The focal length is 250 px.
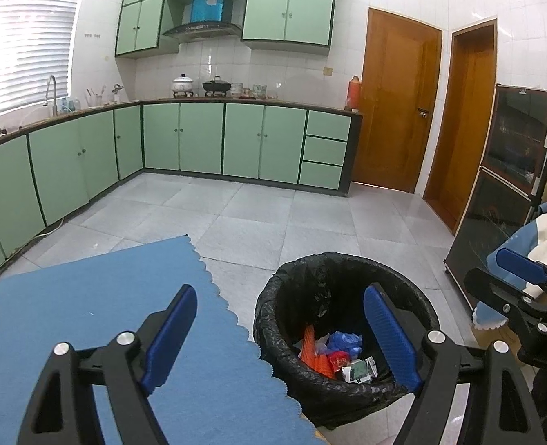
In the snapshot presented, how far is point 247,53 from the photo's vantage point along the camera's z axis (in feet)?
7.05

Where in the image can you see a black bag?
(346, 267)

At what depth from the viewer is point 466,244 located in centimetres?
112.0

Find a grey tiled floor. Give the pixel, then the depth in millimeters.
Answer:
[280, 218], 1768 millimeters

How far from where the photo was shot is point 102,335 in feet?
1.01

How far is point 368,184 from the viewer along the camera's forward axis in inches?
103.40

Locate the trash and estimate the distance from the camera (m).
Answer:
[334, 357], 0.503 m

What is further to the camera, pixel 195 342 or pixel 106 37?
pixel 106 37

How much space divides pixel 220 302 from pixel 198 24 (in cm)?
238.7

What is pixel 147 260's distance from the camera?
492 mm

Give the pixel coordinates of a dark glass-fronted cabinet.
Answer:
(513, 185)

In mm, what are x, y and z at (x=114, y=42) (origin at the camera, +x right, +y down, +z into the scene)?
(-1763, -1944, 1775)

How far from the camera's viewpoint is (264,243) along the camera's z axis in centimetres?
147.7

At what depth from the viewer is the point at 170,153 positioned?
2.26 meters

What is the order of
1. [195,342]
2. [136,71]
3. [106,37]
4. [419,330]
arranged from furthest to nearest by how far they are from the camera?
[136,71]
[106,37]
[195,342]
[419,330]

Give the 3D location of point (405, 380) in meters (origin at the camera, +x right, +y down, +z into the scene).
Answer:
(0.045, 0.055, 0.065)

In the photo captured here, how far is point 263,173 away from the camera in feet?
7.29

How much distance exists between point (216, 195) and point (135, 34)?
2.00 m

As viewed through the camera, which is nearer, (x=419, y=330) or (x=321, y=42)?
(x=419, y=330)

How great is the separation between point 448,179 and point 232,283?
2408 millimetres

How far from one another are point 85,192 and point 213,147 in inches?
47.91
